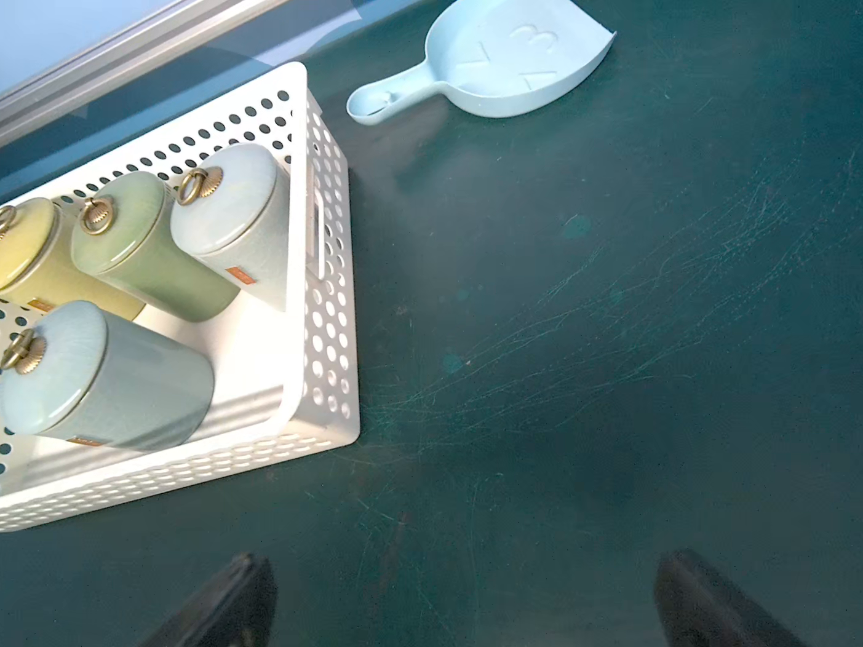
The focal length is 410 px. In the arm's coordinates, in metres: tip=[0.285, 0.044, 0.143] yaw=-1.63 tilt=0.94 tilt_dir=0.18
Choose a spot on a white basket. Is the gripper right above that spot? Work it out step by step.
White basket: pixel (282, 413)
Going straight down, the gripper lands at: (547, 575)
Offset right in the picture ≈ -0.112 m
Offset up in the picture ≈ 0.064 m
Picture right, in the arm's axes = (cos(yaw), sin(yaw)) = (cos(-1.63), sin(-1.63)) = (-0.059, -0.998)
Picture up, in the arm's axes = (-sin(yaw), cos(yaw)) = (0.998, -0.059)
Move = offset right · picture right + offset up · picture up = -0.112 · (-0.059, -0.998) + 0.064 · (0.998, -0.059) = (0.070, 0.108) m
Goal = tip + move = (0.285, 0.044) + (0.070, 0.108) = (0.355, 0.152) m
Distance to move = √(0.070² + 0.108²) = 0.129 m
Lined up (within 0.02 m)? 0.129 ≥ 0.02, so no
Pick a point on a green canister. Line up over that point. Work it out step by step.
Green canister: pixel (122, 242)
Going straight down, the gripper lands at: (547, 575)
Offset right in the picture ≈ -0.259 m
Offset up in the picture ≈ 0.186 m
Picture right, in the arm's axes = (cos(yaw), sin(yaw)) = (cos(-1.63), sin(-1.63)) = (-0.059, -0.998)
Picture up, in the arm's axes = (-sin(yaw), cos(yaw)) = (0.998, -0.059)
Move = offset right · picture right + offset up · picture up = -0.259 · (-0.059, -0.998) + 0.186 · (0.998, -0.059) = (0.201, 0.248) m
Goal = tip + move = (0.285, 0.044) + (0.201, 0.248) = (0.486, 0.292) m
Distance to move = √(0.201² + 0.248²) = 0.319 m
Lined up before the move (within 0.02 m)? 0.319 ≥ 0.02, so no
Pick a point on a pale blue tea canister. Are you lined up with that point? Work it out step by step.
Pale blue tea canister: pixel (101, 382)
Going straight down, the gripper lands at: (547, 575)
Offset right in the picture ≈ -0.251 m
Offset up in the picture ≈ 0.094 m
Picture right, in the arm's axes = (cos(yaw), sin(yaw)) = (cos(-1.63), sin(-1.63)) = (-0.059, -0.998)
Picture up, in the arm's axes = (-sin(yaw), cos(yaw)) = (0.998, -0.059)
Move = offset right · picture right + offset up · picture up = -0.251 · (-0.059, -0.998) + 0.094 · (0.998, -0.059) = (0.109, 0.245) m
Goal = tip + move = (0.285, 0.044) + (0.109, 0.245) = (0.394, 0.289) m
Distance to move = √(0.109² + 0.245²) = 0.268 m
Lined up (within 0.02 m)? 0.268 ≥ 0.02, so no
